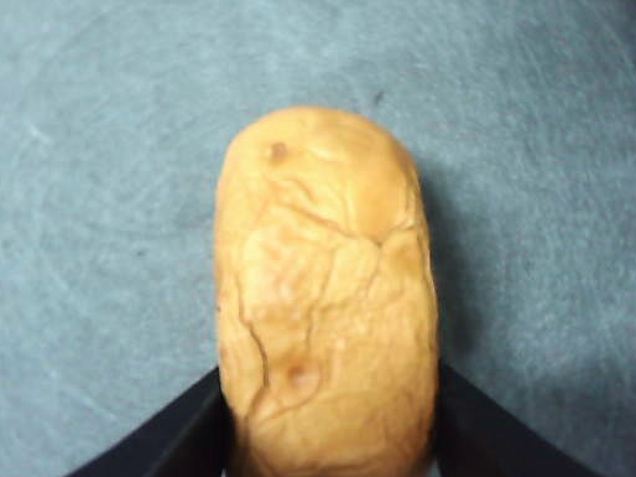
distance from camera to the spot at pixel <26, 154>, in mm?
167 millimeters.
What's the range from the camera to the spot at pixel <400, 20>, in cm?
16.7 centimeters.
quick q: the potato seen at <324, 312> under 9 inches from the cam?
Yep.
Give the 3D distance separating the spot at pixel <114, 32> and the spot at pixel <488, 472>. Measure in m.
0.159 meters.
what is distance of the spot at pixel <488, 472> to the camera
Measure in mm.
84 millimeters.
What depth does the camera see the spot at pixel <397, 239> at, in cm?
10.6 centimeters.
